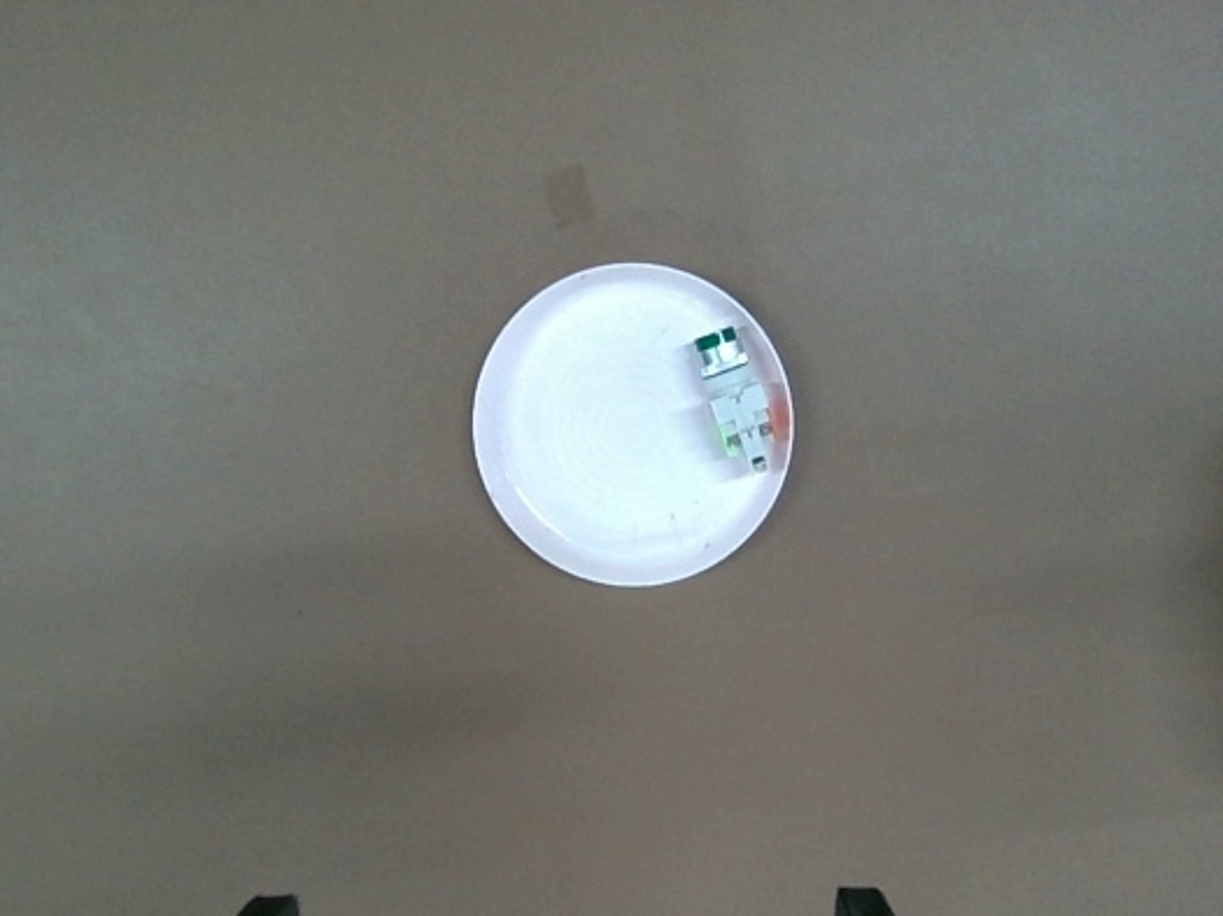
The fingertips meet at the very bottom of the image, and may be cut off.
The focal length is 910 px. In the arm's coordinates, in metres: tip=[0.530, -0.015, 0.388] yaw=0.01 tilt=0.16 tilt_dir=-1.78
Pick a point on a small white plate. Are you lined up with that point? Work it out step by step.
Small white plate: pixel (606, 467)
Where the gripper would land: (637, 512)
Offset right in the picture ≈ -0.018 m
Offset up in the picture ≈ 0.028 m
Picture right, in the arm's axes = (cos(yaw), sin(yaw)) = (cos(0.01), sin(0.01)) = (1.000, 0.010)
Picture up, in the arm's axes = (-sin(yaw), cos(yaw)) = (-0.010, 1.000)
Move = offset right * picture right + offset up * picture up = -0.018 * (1.000, 0.010) + 0.028 * (-0.010, 1.000) = (-0.018, 0.028) m
Target = tip + move = (0.530, -0.015) + (-0.018, 0.028) = (0.512, 0.013) m
Length of the move = sqrt((-0.018)^2 + 0.028^2) = 0.033 m
Lined up (within 0.02 m)? 0.033 >= 0.02, so no
